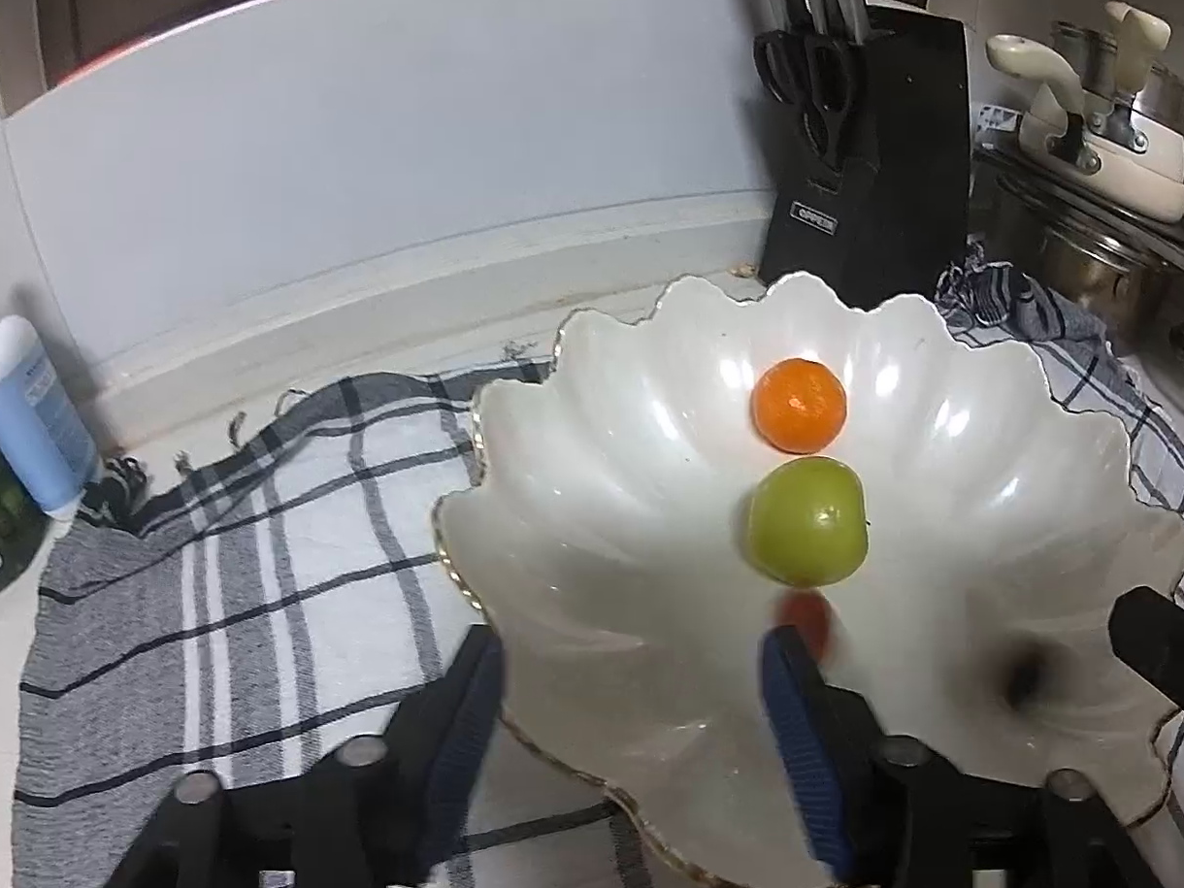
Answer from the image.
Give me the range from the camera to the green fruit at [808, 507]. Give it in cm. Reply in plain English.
The depth of the green fruit at [808, 507] is 20.4 cm.
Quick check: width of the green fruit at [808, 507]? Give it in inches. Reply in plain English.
Measured across, the green fruit at [808, 507] comes to 1.7 in.
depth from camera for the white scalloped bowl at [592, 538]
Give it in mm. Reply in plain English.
The white scalloped bowl at [592, 538] appears at a camera distance of 235 mm.
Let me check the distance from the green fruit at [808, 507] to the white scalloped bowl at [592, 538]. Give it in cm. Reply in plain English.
Measured point to point, the green fruit at [808, 507] and the white scalloped bowl at [592, 538] are 8.5 cm apart.
